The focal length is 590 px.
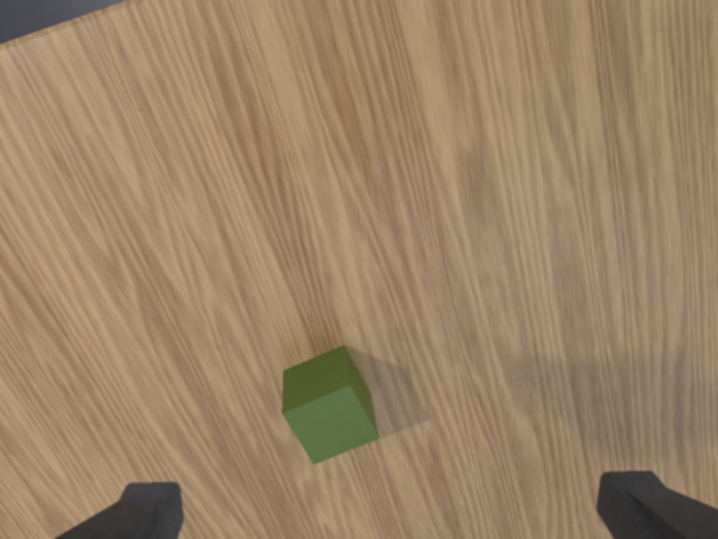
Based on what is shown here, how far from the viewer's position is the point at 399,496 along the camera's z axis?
303 millimetres

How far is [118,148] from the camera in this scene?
0.22m

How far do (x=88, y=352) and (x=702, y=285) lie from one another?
27.0 cm

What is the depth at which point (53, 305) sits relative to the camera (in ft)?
0.79

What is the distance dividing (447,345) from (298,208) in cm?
9.2

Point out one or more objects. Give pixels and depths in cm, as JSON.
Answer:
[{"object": "cube", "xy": [328, 405], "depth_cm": 23.7}]

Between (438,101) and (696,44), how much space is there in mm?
96

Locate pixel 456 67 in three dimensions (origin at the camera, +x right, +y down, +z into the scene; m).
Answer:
(0.035, -0.073, 0.217)

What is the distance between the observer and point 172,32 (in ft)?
0.66

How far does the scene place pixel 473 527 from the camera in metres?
0.32

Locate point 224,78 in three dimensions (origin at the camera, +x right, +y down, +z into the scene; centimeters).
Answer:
(-4.8, -6.8, 21.0)

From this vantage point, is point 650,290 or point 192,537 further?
point 192,537

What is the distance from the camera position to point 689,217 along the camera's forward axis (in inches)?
9.91

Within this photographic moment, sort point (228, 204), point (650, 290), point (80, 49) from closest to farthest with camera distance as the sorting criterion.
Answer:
point (80, 49), point (228, 204), point (650, 290)

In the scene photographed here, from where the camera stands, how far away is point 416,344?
265 mm

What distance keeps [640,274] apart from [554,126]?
0.08 metres

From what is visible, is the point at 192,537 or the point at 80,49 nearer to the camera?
the point at 80,49

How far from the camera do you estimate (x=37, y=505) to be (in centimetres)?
28.4
